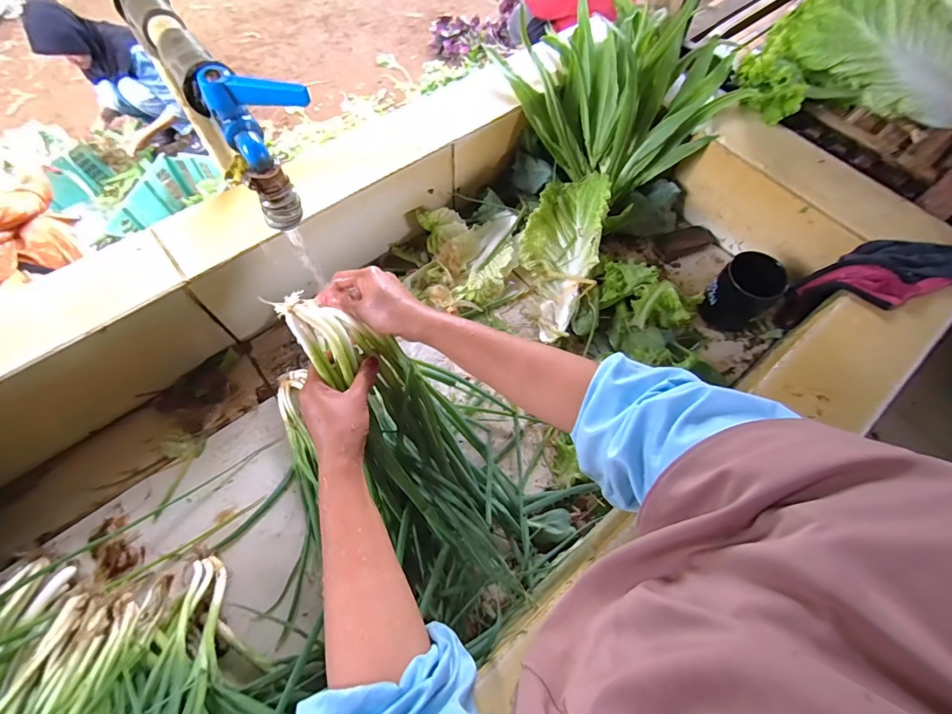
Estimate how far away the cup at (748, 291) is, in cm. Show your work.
Edges: (708, 326), (775, 259)
Actual size ≈ 14.4 cm
Apparent size = √((775 - 708)² + (326 - 259)²) = 95 px
Focal length ≈ 420 px
Depth = focal length × actual size / apparent size = 420 × 14.4 / 95 = 63.7 cm
